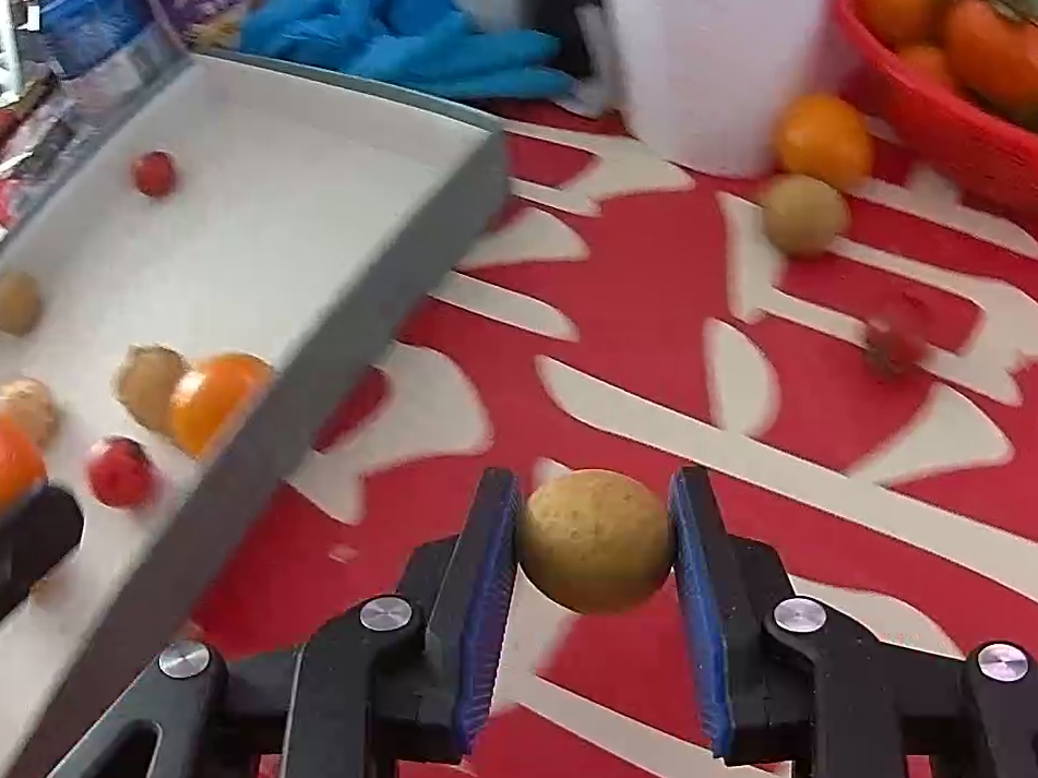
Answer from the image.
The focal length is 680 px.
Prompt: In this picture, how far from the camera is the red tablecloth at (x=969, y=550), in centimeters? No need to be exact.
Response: 15 cm

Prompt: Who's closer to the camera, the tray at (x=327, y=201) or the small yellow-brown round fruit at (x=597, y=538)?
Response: the small yellow-brown round fruit

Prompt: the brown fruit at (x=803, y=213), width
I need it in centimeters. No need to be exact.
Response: 3 cm

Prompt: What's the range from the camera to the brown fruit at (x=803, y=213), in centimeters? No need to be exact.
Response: 20 cm

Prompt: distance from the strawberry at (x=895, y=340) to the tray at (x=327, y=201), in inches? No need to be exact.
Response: 8 in

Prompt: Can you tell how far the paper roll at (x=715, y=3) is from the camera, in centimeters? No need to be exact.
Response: 19 cm

